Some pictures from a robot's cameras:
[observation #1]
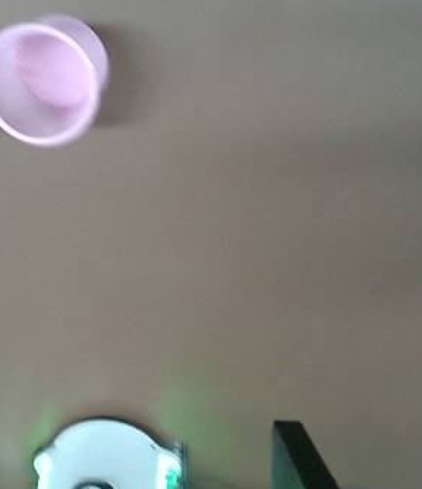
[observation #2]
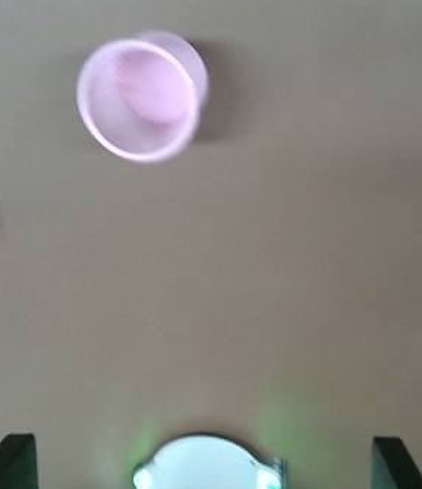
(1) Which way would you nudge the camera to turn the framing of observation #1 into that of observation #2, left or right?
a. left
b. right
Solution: a. left
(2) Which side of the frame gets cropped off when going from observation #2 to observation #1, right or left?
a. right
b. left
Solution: b. left
